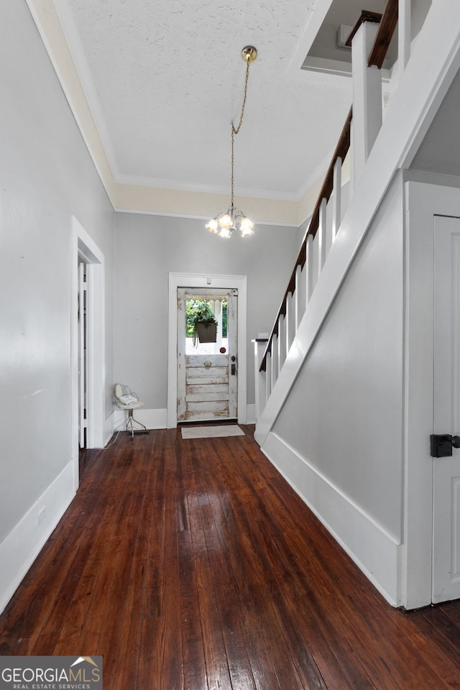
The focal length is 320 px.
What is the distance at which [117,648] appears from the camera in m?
1.28

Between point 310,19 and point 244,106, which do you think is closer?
point 310,19

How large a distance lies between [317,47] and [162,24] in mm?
1206

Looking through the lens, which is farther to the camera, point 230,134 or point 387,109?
point 230,134

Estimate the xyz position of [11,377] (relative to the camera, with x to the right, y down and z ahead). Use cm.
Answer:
(-110, 16, 160)

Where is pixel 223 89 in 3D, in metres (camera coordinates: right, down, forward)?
(-0.06, -2.31, 2.88)

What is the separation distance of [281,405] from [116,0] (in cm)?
327

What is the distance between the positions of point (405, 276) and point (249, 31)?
227 cm

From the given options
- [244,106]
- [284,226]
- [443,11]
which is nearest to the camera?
[443,11]

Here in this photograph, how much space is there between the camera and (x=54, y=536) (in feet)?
6.70

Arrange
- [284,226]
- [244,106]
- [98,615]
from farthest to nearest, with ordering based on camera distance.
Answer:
[284,226], [244,106], [98,615]

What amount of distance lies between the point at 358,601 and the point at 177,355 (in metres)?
3.62

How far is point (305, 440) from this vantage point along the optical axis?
259 cm

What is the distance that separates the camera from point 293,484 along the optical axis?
2.71m

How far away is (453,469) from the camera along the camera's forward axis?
149 centimetres

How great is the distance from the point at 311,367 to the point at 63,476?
203 cm

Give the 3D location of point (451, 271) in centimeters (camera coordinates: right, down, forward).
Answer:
(104, -35, 149)

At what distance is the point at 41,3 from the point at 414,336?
9.26ft

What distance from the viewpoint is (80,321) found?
356 cm

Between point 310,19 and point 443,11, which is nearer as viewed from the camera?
point 443,11

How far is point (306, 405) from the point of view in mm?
2572

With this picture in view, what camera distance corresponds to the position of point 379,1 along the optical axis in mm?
2199

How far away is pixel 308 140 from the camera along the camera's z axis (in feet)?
12.0
